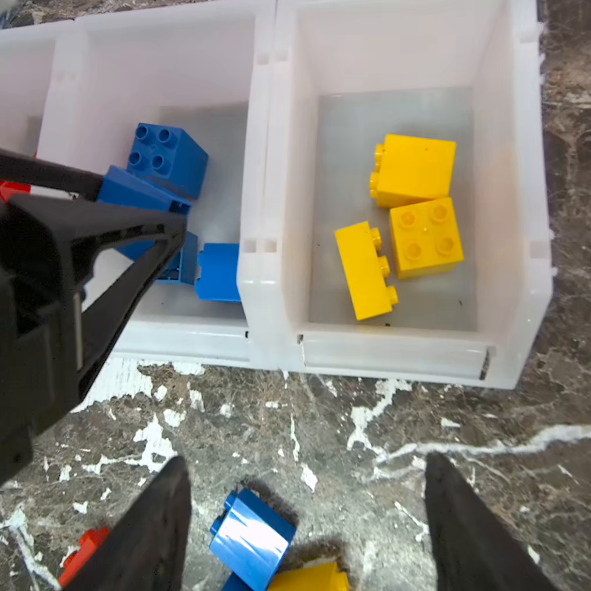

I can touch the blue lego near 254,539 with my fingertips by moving 2.7 cm to the left, 14.4 cm down and 6.7 cm forward.
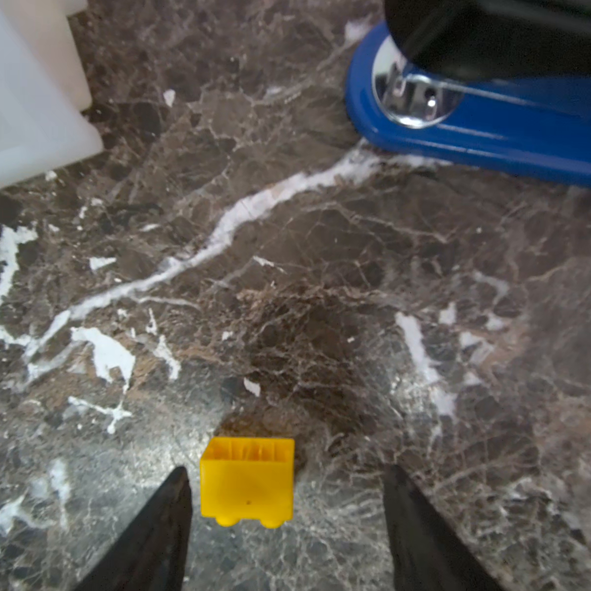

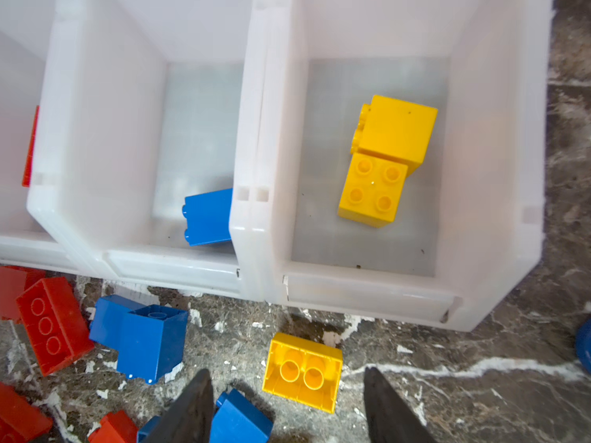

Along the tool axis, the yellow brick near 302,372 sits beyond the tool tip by 5.5 cm.
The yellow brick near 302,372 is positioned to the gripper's right.
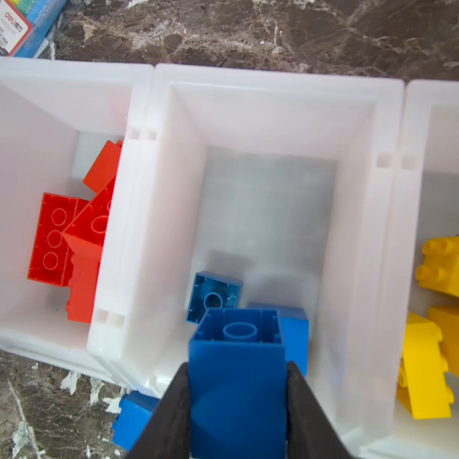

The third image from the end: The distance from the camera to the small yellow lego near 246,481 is 11.0 cm.
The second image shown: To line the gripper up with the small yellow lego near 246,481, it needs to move 1.2 cm to the left.
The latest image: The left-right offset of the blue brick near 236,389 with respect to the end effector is 0.1 cm to the right.
